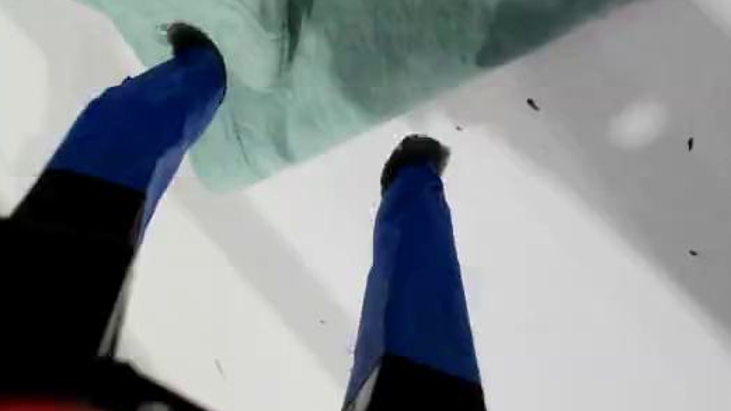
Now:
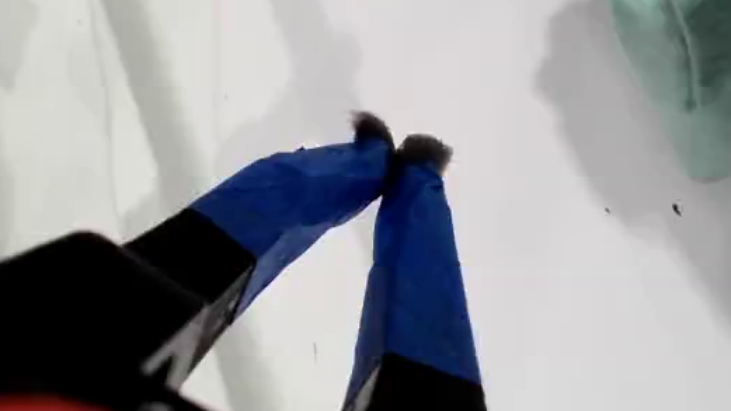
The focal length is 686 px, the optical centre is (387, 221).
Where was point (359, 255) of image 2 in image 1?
[192, 256]
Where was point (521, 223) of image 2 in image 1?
[324, 168]
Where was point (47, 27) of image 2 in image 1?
out of view
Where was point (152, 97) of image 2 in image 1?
out of view
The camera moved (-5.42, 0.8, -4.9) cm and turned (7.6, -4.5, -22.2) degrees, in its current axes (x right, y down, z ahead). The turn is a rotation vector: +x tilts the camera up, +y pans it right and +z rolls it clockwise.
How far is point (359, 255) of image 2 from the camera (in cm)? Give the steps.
Match in image 1: (192, 256)
Lens distortion: small
Without the rotation = (192, 256) rotated by (-7.6, 4.5, 22.2) degrees = (230, 279)
Parallax in x = 230 - 359 = -129 px
Pixels from centre = 230 - 387 = -157 px
Depth = (focal length · move right - pixels from centre · move ahead) / parallax = (686 · (-5.42) - (-157) · (-4.9)) / (-129) = (-3718.12 - 769.3) / (-129) = -4487.42 / (-129) = 34.8 cm
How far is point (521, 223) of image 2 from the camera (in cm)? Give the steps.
Match in image 1: (324, 168)
Lens distortion: small
Without the rotation = (324, 168) rotated by (-7.6, 4.5, 22.2) degrees = (384, 247)
Parallax in x = 384 - 521 = -137 px
Pixels from centre = 384 - 387 = -3 px
Depth = (focal length · move right - pixels from centre · move ahead) / parallax = (686 · (-5.42) - (-3) · (-4.9)) / (-137) = (-3718.12 - 14.7) / (-137) = -3732.82 / (-137) = 27.2 cm
